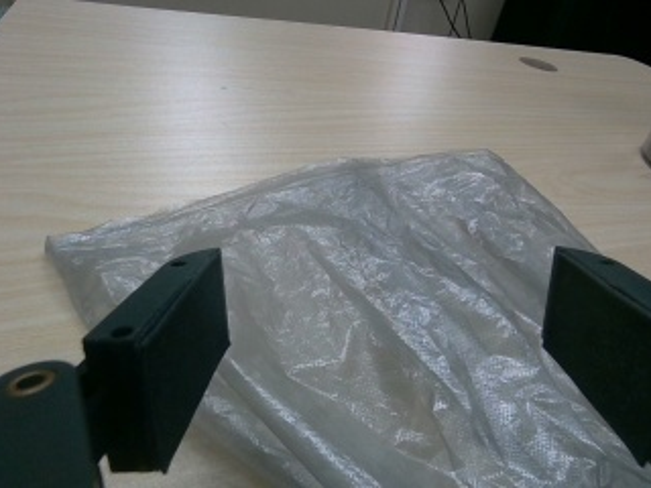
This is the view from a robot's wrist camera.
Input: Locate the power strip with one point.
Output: This photo doesn't show any power strip.
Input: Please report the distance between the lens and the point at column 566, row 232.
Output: 0.235 m
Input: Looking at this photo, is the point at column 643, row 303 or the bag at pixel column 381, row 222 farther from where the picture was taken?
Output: the bag at pixel column 381, row 222
